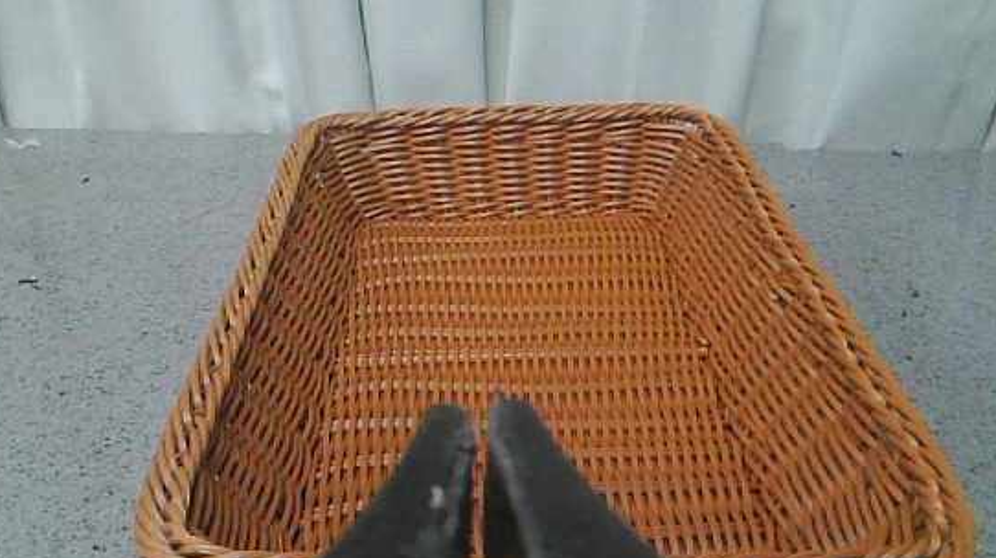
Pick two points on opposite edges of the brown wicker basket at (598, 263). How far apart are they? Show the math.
True size ≈ 24.2 cm
Edges: (202, 350), (884, 364)
Size in the image = sqrt((884 - 202)^2 + (364 - 350)^2) = 682 px
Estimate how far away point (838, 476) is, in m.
0.308
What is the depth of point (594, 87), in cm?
64.1
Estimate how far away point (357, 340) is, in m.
0.427
